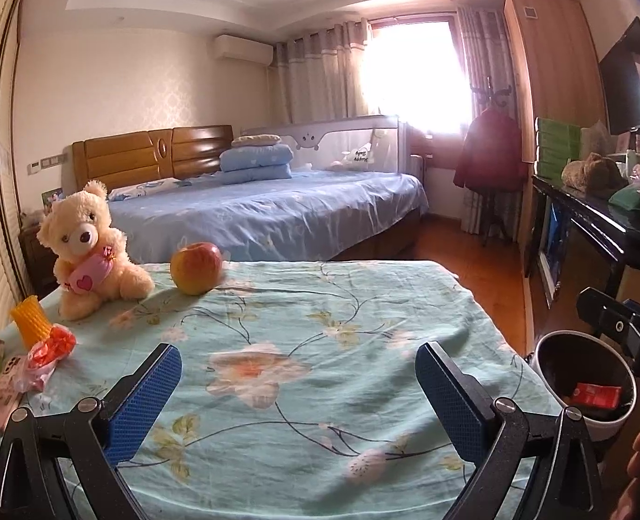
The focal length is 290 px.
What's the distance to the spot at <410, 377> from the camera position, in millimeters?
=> ~267 mm
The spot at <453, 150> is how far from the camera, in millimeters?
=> ~2403 mm
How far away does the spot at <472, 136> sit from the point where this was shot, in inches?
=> ~77.9 in
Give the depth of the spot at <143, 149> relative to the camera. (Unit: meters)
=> ~2.123 m
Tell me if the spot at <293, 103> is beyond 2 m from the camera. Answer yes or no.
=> Yes
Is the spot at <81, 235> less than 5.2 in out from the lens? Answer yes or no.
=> No
